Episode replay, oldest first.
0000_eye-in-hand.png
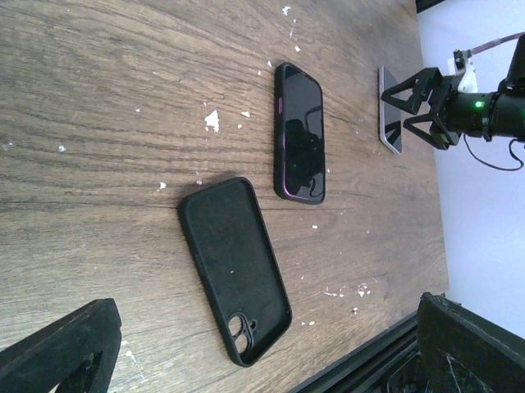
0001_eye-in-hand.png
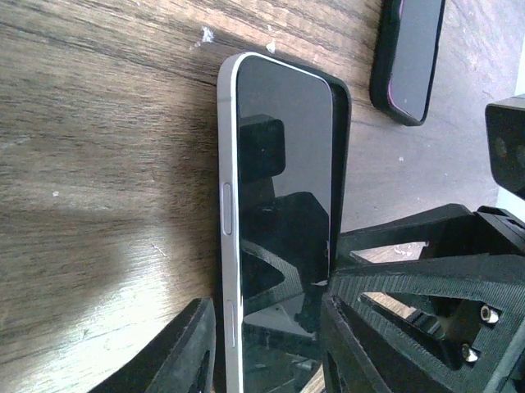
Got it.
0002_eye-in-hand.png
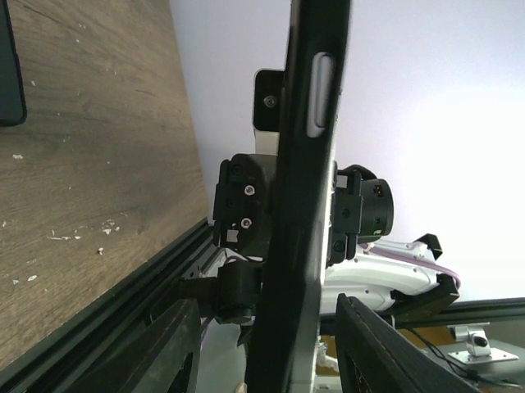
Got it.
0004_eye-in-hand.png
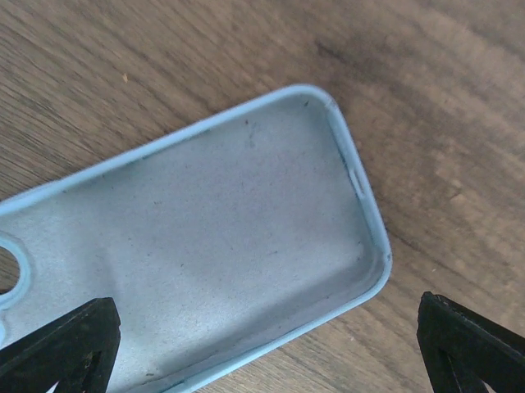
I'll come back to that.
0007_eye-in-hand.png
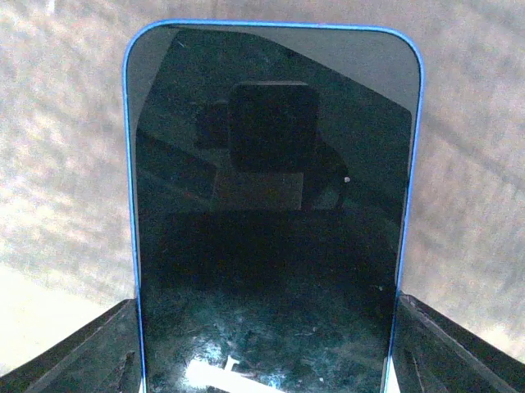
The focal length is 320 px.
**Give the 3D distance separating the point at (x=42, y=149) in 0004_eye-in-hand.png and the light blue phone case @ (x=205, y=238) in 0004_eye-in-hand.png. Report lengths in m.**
about 0.059 metres

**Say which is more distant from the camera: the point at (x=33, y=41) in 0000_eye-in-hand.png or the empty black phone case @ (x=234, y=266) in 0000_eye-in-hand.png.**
the empty black phone case @ (x=234, y=266) in 0000_eye-in-hand.png

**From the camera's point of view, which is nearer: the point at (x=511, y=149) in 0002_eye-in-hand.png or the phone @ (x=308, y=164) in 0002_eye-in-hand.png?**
the phone @ (x=308, y=164) in 0002_eye-in-hand.png

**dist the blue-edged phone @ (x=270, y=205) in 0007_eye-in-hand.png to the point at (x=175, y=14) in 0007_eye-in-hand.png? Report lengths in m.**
about 0.054 metres

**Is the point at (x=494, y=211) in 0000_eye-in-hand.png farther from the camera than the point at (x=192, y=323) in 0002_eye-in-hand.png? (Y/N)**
Y

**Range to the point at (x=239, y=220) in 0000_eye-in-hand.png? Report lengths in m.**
about 0.284 metres

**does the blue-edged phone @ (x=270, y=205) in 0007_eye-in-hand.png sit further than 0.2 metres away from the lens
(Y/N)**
N

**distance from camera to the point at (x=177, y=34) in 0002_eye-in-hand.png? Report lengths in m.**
about 0.750 metres

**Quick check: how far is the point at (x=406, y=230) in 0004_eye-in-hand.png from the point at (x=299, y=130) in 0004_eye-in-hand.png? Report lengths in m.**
about 0.056 metres

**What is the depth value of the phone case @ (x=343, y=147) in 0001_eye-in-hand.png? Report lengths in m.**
about 0.172 metres

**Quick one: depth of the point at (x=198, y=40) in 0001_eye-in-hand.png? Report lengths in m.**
about 0.111 metres

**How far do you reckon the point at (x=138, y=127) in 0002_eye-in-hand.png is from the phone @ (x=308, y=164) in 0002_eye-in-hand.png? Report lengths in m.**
about 0.467 metres

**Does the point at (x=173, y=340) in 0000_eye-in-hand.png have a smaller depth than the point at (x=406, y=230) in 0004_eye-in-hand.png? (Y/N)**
N

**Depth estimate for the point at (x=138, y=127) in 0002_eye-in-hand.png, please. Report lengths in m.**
about 0.488 metres

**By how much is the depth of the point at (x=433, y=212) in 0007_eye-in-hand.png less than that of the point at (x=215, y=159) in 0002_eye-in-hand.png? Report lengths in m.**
0.698 metres

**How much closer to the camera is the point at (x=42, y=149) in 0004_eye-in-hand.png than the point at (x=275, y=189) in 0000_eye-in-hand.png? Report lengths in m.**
0.225 metres

